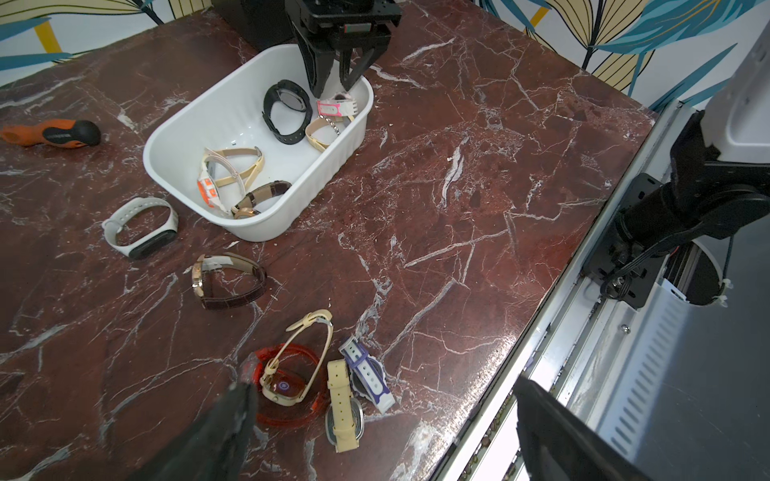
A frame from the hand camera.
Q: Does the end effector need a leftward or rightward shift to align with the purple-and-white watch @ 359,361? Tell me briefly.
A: That's left.
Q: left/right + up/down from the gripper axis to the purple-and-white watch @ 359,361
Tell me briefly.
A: Move the gripper 2.1 cm left and 10.5 cm down.
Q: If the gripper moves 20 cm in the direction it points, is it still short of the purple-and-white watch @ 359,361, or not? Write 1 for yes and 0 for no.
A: 0
